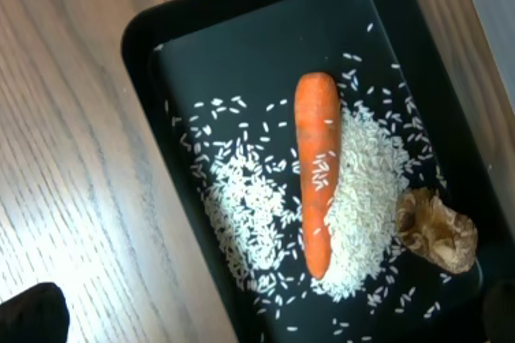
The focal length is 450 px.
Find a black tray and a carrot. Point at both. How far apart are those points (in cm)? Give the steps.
Black tray: pixel (224, 44), depth ≈ 30.8 cm
Carrot: pixel (318, 104), depth ≈ 29.0 cm
Offset in the image plane ≈ 7.7 cm
Depth offset = 30.8 - 29.0 = 1.8 cm
Total distance = √(offset in the image plane² + depth offset²) = √(7.7² + 1.8²) = 7.9 cm
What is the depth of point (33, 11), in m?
0.296
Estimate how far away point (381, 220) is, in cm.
31.0
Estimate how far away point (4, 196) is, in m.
0.288
